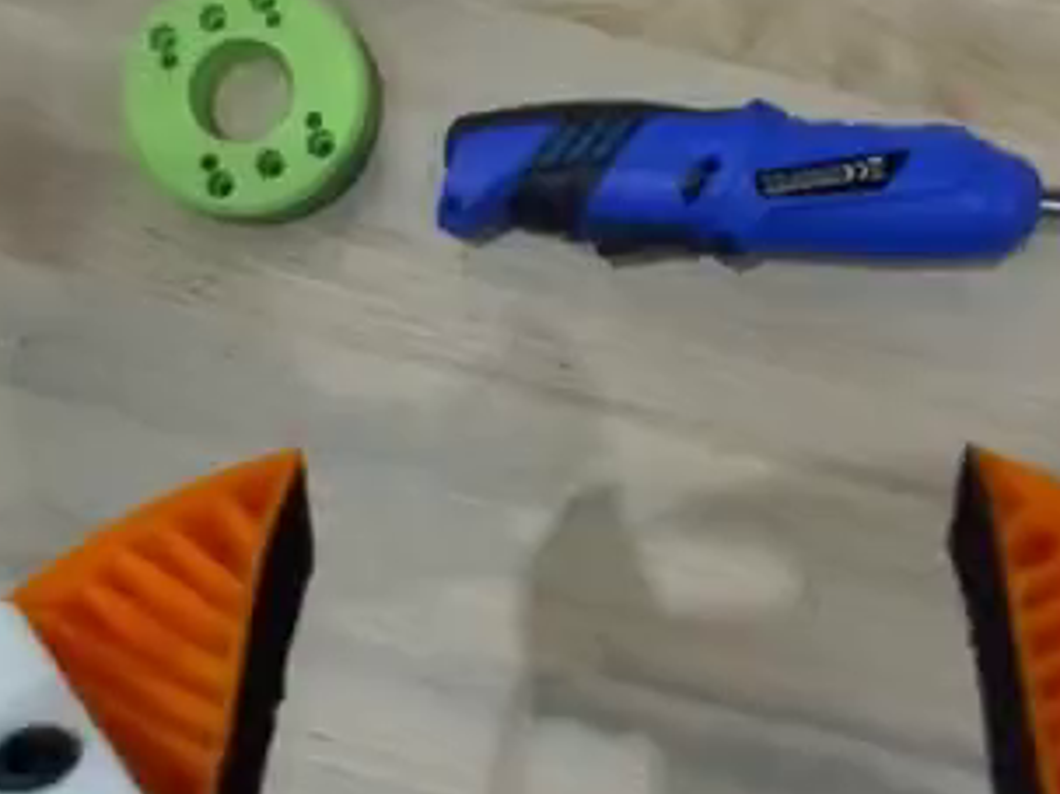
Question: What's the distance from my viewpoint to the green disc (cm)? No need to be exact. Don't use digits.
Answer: forty-seven centimetres

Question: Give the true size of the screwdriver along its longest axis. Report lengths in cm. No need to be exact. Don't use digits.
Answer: twenty centimetres

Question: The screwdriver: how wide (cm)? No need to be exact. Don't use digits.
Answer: five centimetres

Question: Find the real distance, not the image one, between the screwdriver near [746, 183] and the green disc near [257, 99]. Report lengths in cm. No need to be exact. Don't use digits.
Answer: nineteen centimetres

